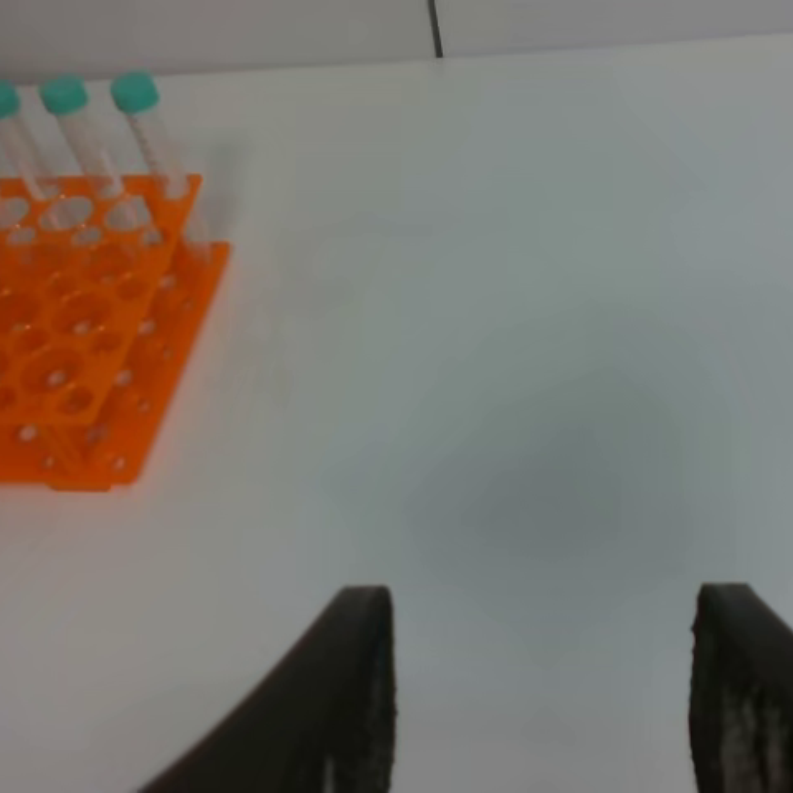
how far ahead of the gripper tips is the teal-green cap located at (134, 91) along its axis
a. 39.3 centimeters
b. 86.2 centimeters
a
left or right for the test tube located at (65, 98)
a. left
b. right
a
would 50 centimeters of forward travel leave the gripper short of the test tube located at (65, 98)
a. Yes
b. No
b
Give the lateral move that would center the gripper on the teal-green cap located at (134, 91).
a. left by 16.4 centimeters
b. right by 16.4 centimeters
a
